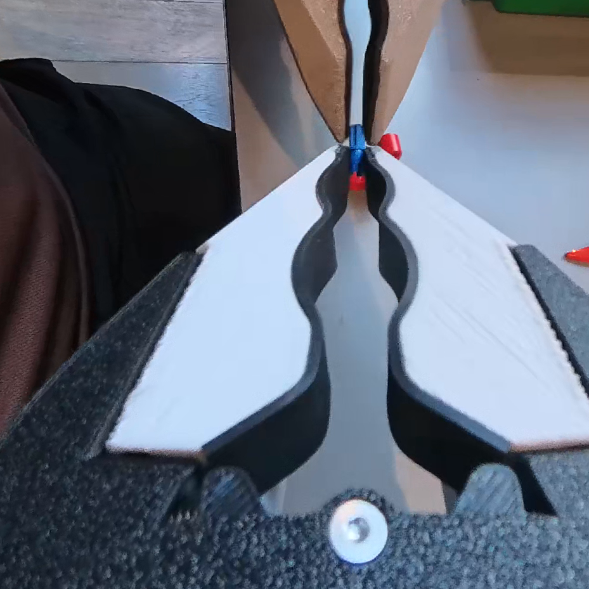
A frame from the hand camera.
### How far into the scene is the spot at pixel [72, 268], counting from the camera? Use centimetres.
About 25.3 centimetres

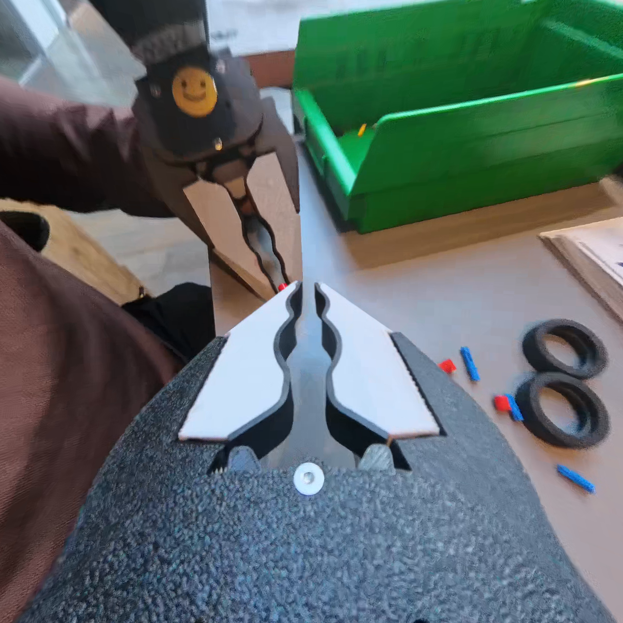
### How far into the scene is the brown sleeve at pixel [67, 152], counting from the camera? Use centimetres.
About 24.3 centimetres

